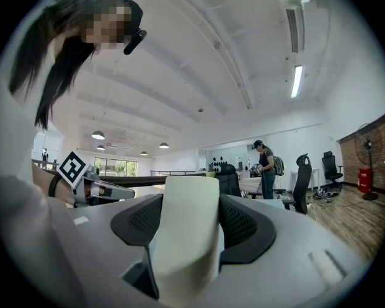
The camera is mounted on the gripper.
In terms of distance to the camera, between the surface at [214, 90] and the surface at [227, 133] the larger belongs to the surface at [227, 133].
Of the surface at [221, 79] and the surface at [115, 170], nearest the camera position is the surface at [221, 79].
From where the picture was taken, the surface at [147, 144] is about 6.5 m away.
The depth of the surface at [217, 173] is 1.4 m.
